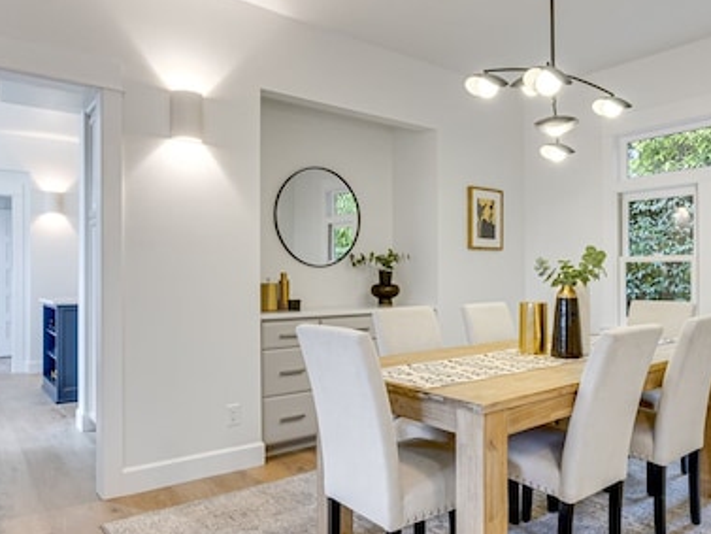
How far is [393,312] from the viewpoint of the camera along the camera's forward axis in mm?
2847

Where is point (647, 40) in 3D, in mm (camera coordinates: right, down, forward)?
(2018, -1555, 3708)

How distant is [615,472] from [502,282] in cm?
280

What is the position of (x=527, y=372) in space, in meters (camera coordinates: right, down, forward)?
(0.66, 0.41, 2.07)

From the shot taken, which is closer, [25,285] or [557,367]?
[557,367]

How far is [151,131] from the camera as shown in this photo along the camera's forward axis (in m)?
2.99

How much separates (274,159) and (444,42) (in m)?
1.45

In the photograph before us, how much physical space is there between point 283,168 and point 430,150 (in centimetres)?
117

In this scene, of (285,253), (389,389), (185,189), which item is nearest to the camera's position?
(389,389)

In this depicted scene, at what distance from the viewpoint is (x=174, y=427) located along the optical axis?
9.91 feet

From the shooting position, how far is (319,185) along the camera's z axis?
4199 millimetres

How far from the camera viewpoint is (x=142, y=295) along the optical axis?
2.94 meters

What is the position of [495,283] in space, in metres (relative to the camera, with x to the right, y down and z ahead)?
(1.20, 0.15, 4.63)

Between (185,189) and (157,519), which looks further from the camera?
(185,189)

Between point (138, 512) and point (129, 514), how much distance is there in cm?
4

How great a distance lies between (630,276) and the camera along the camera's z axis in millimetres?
4185

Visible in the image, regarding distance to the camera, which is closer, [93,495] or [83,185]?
[93,495]

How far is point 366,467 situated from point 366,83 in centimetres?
287

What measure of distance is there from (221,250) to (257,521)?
1.47 meters

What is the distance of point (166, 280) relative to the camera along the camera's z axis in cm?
302

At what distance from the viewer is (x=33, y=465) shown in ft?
10.9

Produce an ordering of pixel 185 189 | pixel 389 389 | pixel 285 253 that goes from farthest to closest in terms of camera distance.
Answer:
pixel 285 253 → pixel 185 189 → pixel 389 389

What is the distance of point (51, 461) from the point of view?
11.1 feet
